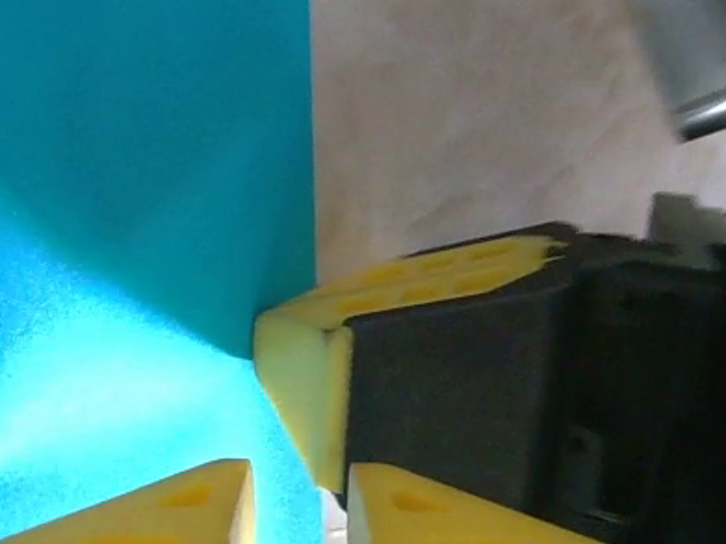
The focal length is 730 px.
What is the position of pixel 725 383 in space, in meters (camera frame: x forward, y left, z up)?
(0.119, -0.056, -0.017)

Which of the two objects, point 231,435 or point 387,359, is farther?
point 231,435

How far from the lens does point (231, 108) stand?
140 millimetres

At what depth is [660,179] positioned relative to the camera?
23.3 cm

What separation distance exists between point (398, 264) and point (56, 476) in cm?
8.3

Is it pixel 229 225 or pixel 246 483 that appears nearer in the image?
pixel 246 483

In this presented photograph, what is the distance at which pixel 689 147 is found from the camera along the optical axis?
0.24 metres

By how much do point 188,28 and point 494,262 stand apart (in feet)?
0.23

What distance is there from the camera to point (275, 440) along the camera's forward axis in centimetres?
17.3

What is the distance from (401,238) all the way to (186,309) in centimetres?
5.6

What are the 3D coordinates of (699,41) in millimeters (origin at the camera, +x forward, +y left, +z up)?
(105, -47, 32)

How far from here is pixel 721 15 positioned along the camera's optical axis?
0.10 meters

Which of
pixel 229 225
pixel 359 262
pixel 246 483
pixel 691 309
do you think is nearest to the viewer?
pixel 246 483

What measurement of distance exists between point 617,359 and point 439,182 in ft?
0.24

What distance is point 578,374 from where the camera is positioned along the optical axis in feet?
0.40

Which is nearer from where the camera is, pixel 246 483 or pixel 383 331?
pixel 246 483

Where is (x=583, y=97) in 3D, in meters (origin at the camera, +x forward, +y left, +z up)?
(0.201, -0.060, 0.047)

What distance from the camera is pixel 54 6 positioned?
0.379 ft

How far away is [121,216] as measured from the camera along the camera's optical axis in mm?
134

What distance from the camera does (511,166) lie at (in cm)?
19.2

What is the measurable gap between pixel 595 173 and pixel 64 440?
0.16m

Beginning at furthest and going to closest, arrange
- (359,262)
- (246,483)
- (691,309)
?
(359,262), (691,309), (246,483)

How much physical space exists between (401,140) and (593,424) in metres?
0.08
